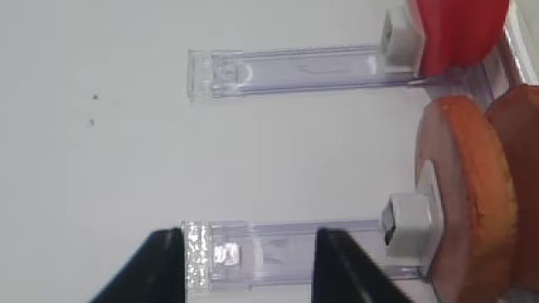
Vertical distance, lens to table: 310 millimetres
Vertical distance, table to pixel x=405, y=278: 0 millimetres
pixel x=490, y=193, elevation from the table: 94 millimetres
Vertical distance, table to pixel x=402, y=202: 42 millimetres
